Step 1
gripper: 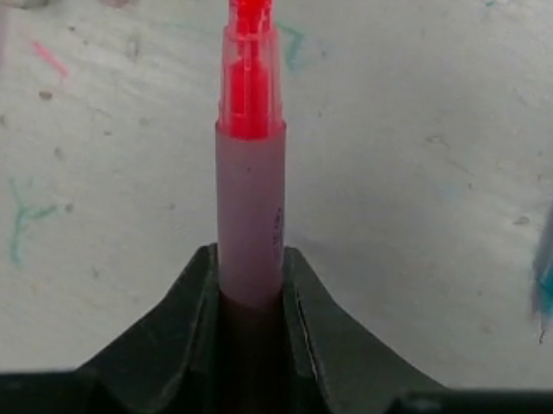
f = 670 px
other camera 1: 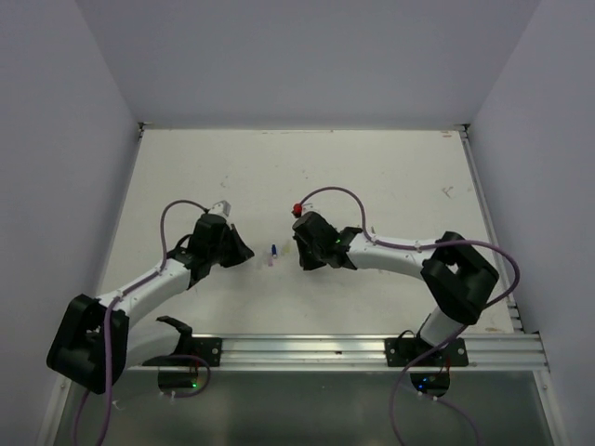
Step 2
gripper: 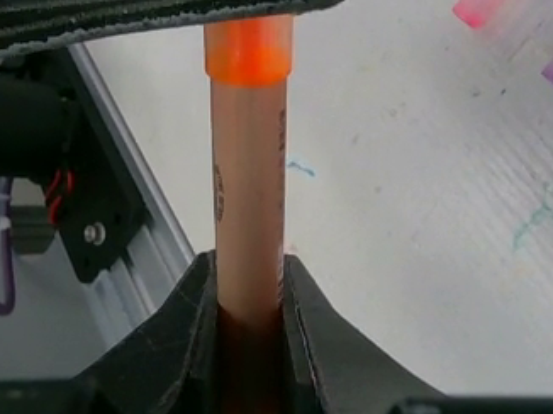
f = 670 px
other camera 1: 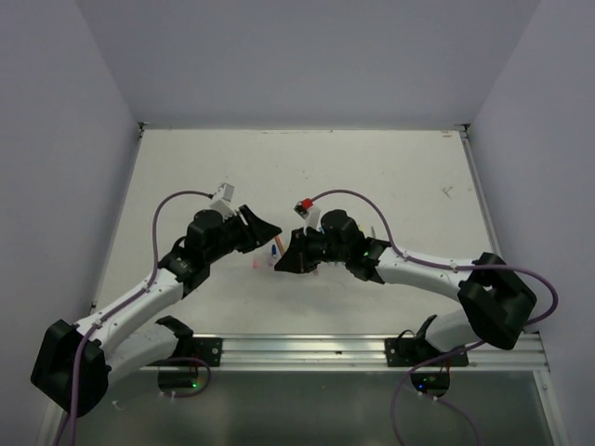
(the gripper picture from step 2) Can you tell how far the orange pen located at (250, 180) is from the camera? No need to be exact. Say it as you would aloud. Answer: ninety-seven millimetres
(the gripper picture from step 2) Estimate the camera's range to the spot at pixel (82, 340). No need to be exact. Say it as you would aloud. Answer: four hundred twenty-two millimetres
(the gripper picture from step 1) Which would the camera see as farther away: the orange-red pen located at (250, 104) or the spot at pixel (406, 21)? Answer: the spot at pixel (406, 21)
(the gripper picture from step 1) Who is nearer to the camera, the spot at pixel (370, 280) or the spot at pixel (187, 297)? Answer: the spot at pixel (187, 297)
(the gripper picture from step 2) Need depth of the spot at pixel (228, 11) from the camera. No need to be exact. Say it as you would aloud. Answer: seventy-five millimetres
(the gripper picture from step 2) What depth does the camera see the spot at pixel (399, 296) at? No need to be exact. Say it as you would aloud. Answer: two hundred seventy-two millimetres
